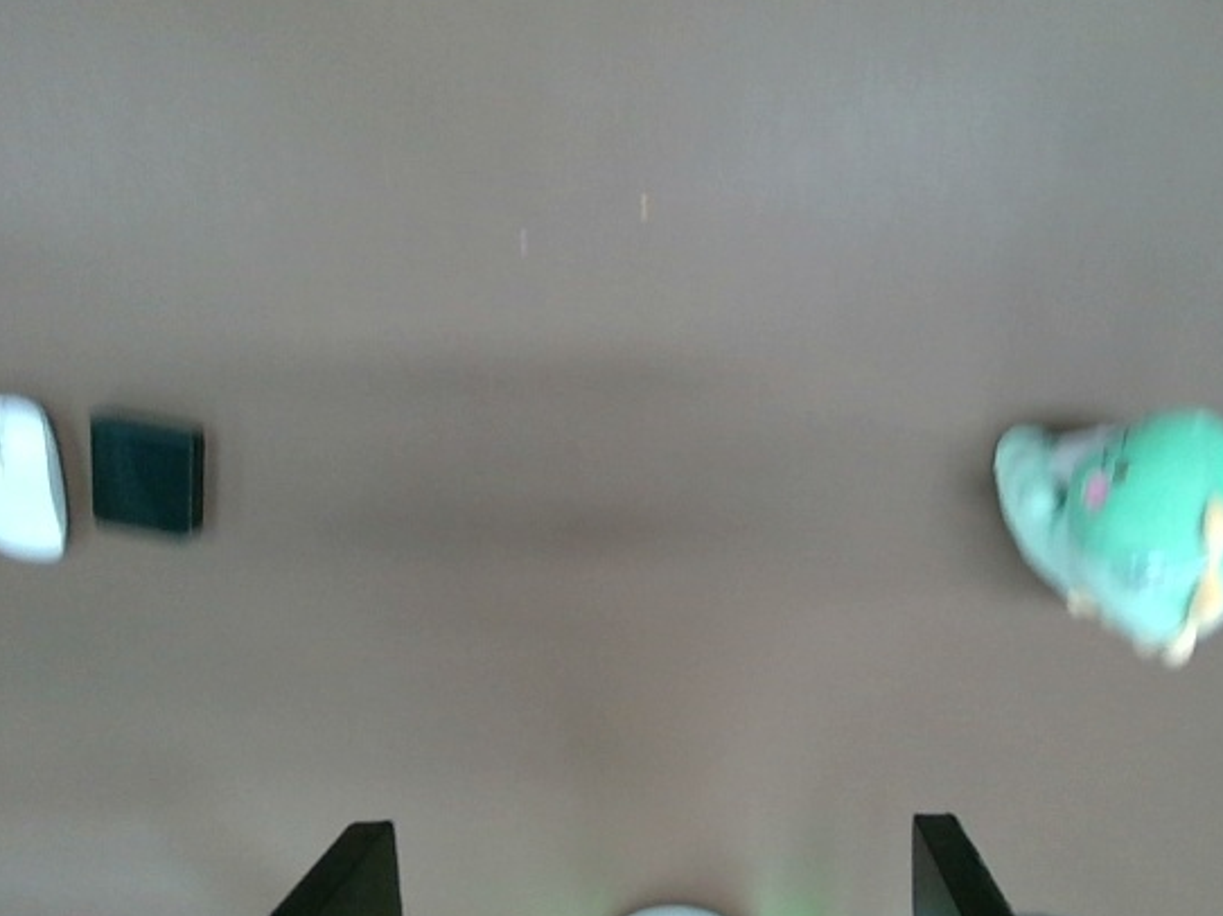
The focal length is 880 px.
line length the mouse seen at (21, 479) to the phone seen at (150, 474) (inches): 3.9
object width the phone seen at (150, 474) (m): 0.079
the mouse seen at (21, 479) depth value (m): 0.625
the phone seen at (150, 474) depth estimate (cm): 61.6
